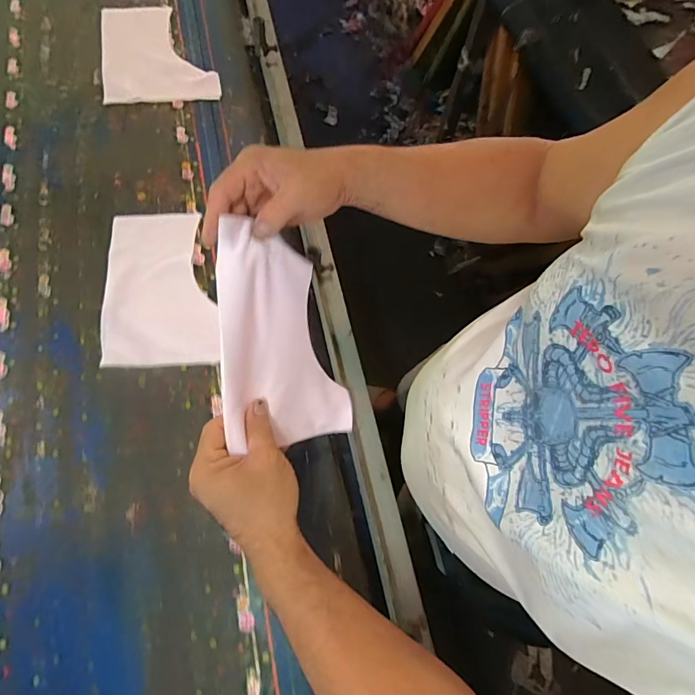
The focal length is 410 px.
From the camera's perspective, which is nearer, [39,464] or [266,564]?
[266,564]

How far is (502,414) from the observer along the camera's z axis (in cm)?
35.0

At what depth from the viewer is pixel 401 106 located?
2.054 metres

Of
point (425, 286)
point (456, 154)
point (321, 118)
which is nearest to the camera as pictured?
point (456, 154)

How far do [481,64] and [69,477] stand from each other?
1.614 m

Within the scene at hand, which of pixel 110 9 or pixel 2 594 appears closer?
pixel 2 594

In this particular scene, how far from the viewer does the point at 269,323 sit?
0.422 meters

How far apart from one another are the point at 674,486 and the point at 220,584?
438 mm

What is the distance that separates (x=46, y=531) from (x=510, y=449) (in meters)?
0.499

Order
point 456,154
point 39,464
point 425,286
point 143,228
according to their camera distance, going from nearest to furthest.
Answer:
point 456,154 → point 39,464 → point 143,228 → point 425,286

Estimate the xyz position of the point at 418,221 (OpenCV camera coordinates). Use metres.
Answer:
(0.079, -0.140, 0.457)

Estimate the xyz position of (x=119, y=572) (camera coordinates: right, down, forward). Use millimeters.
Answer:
(-246, 243, 453)

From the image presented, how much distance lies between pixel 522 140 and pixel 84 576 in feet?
2.148

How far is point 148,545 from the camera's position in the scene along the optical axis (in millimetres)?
464

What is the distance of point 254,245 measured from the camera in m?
0.384

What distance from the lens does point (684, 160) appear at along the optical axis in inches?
8.95

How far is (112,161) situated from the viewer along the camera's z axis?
0.643 m

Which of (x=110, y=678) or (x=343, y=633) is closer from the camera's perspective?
(x=343, y=633)

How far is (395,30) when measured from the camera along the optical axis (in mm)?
2348

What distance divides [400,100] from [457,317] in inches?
56.02

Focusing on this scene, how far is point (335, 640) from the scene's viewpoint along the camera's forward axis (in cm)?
32.2

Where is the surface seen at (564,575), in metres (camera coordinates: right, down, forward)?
(0.133, 0.139, 0.252)

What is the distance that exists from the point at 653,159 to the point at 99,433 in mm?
589
